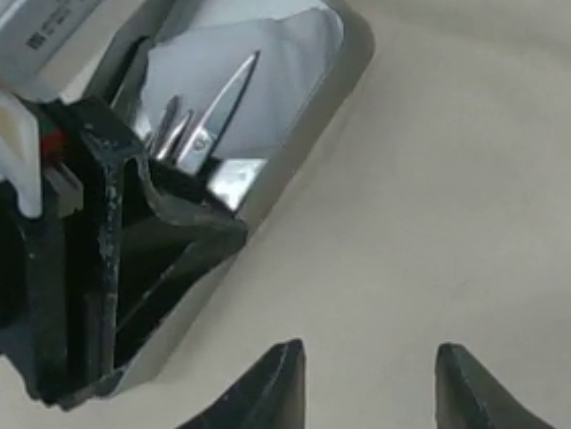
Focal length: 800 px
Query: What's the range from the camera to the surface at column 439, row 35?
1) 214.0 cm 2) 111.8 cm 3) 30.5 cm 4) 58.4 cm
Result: 3
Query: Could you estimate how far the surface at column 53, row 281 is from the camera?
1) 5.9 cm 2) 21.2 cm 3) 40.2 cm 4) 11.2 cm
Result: 2
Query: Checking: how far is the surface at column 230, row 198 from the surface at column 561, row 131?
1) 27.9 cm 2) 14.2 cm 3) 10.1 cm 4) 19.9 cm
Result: 2
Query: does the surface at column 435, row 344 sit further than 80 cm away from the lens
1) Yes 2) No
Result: 2
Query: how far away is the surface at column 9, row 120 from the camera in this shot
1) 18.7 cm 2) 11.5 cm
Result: 1
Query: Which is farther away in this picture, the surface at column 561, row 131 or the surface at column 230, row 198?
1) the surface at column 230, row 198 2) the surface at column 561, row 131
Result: 1
